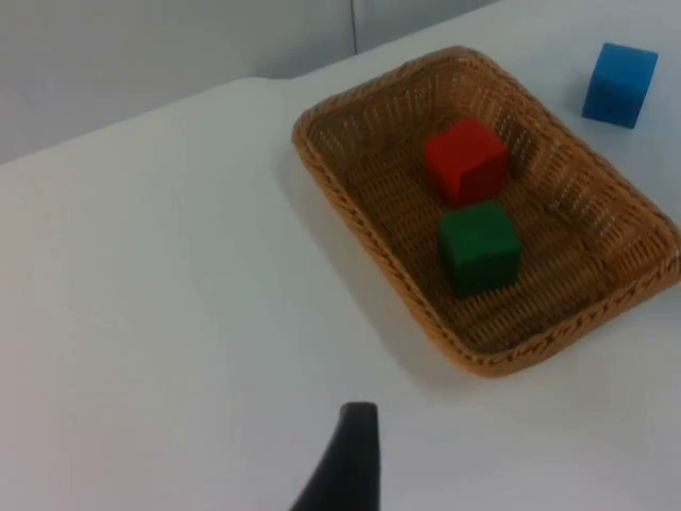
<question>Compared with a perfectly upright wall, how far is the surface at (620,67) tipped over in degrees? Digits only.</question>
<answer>90</answer>
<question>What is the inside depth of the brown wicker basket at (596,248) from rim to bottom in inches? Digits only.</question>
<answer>2</answer>
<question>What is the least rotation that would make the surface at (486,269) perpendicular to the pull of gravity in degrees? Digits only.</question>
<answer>88</answer>
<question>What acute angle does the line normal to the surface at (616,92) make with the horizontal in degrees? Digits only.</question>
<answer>0</answer>
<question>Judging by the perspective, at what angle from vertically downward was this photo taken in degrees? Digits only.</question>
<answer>35</answer>
